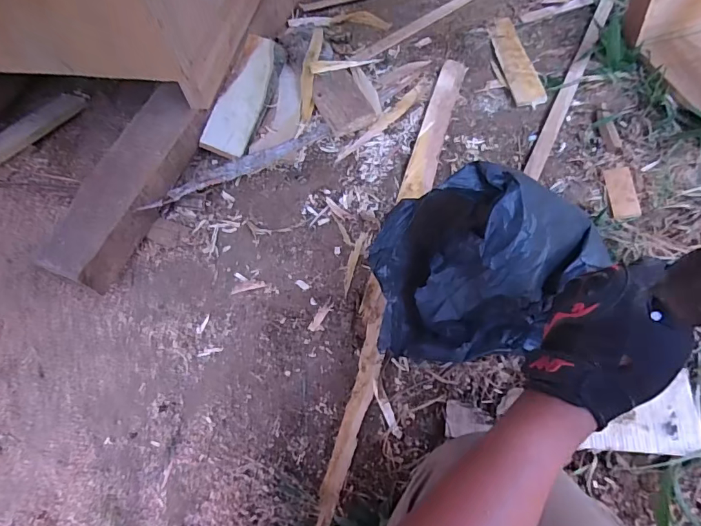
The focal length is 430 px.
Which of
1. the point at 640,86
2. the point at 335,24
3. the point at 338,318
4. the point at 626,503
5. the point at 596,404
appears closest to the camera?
the point at 596,404

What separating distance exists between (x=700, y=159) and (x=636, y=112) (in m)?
0.136

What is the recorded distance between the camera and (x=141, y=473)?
0.669m

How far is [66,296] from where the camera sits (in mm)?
732

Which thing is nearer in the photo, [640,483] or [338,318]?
[640,483]

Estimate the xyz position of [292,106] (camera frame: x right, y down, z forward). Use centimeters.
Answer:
(-11.4, -30.5, 84.7)

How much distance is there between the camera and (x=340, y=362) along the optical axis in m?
0.634

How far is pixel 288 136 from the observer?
31.65 inches

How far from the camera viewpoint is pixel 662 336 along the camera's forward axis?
290 millimetres

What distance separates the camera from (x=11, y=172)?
2.736 feet

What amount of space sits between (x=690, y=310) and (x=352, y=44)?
0.911 meters

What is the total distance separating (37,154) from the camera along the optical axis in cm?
84.8

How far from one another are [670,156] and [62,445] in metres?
1.046

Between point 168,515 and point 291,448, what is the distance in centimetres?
22.0

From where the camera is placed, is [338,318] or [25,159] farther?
[25,159]

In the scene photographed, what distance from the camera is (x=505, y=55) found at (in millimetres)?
870

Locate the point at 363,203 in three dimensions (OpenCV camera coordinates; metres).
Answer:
(0.022, -0.100, 0.733)

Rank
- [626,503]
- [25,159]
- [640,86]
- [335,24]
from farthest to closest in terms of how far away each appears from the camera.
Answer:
[335,24], [25,159], [640,86], [626,503]

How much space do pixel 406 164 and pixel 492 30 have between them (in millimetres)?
411

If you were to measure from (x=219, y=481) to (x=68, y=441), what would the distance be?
10.54 inches

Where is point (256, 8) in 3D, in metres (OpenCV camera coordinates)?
(-0.199, -0.538, 0.917)

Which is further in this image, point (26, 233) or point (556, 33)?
point (556, 33)

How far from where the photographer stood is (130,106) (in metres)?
0.953
